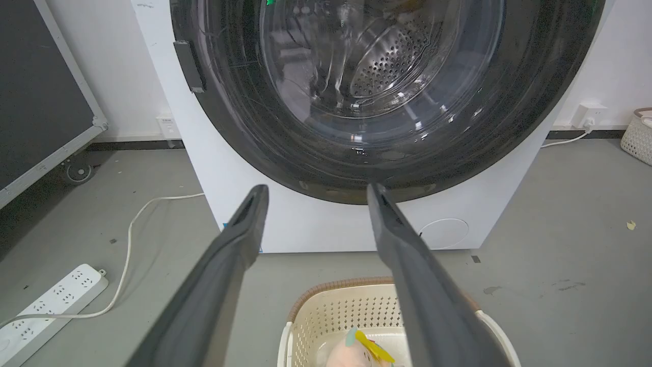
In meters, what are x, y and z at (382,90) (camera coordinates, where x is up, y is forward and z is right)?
(0.142, 0.401, 0.097)

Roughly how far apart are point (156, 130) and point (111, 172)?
0.24m

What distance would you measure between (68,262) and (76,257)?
0.071 ft

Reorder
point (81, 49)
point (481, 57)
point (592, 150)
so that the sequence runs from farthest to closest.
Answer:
point (592, 150) → point (81, 49) → point (481, 57)

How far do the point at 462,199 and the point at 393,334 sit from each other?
0.29 m

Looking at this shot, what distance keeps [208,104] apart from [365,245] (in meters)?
0.44

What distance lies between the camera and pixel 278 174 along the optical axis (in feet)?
1.31

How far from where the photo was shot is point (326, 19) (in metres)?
0.33

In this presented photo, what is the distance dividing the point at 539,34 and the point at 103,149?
1474mm

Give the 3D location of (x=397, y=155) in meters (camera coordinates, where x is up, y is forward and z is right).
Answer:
(0.036, 0.390, 0.116)

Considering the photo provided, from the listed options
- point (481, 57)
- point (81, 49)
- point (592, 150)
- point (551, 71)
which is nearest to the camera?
point (551, 71)

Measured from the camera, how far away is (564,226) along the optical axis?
66.9cm

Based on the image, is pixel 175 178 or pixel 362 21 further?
pixel 175 178

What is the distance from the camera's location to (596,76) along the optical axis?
2.763 feet

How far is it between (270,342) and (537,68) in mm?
613

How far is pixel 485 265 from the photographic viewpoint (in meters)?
0.59

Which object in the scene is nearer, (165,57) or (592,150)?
(165,57)

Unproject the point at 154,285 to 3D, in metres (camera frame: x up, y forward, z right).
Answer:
(-0.255, 0.582, -0.400)

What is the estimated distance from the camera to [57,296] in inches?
21.21

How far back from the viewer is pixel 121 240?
694mm

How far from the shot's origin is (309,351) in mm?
413

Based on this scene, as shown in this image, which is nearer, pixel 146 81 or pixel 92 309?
pixel 92 309

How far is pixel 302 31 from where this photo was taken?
338 mm
